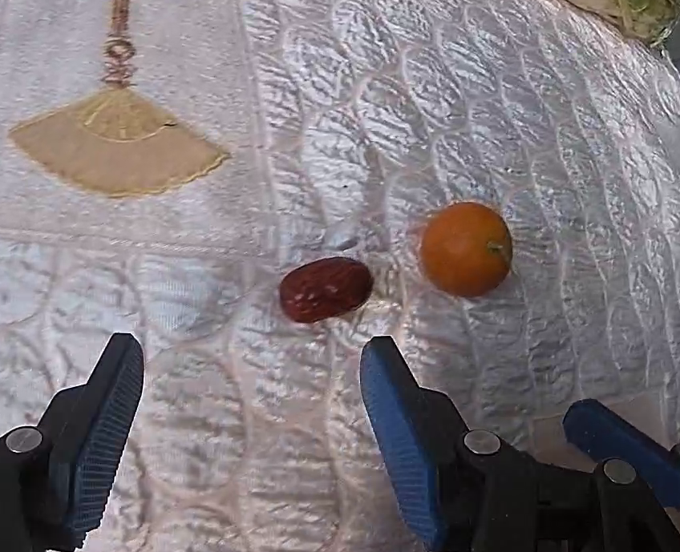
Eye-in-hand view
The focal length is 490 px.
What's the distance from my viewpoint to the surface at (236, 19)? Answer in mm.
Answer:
183 millimetres
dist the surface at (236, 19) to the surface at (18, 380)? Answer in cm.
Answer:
16.2 centimetres
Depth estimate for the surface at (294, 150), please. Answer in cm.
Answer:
17.5 centimetres
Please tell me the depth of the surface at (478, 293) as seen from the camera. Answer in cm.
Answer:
16.9 centimetres
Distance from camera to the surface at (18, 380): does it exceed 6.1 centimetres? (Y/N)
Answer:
Y
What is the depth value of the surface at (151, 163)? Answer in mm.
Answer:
153 millimetres
